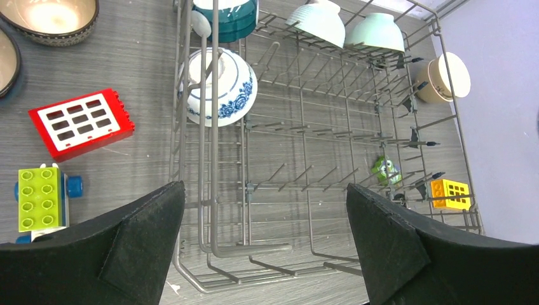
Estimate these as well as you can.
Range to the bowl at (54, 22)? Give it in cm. 37.3
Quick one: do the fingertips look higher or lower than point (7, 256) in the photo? higher
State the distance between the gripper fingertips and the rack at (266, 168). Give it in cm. 32.8
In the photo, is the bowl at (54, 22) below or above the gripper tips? above
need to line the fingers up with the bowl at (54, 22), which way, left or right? left
